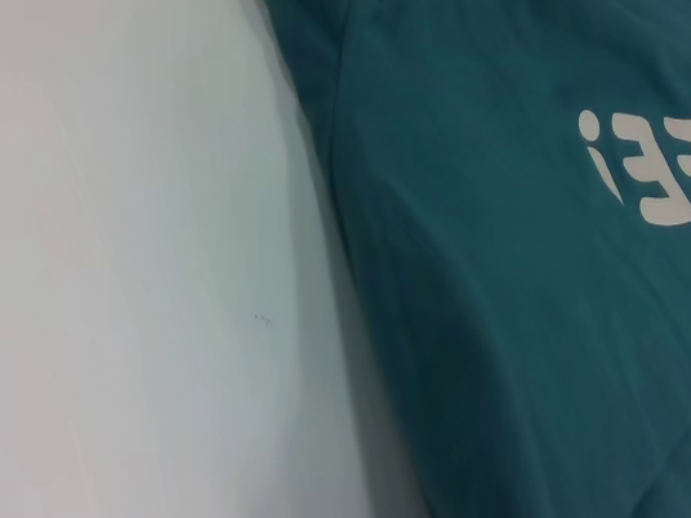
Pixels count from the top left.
Operator: Work out how far the point at <386, 445> is from the point at <539, 425>. Measure in inches. Just the number.
Robot: 1.9
Operator: Roughly how far is the shirt located at <535, 299> from the point at <219, 170> in the actual scene? Measure in inches. Just the number. Not visible? Then just say "skip".
Robot: 4.4
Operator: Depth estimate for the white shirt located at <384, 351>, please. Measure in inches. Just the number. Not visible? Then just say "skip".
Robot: skip
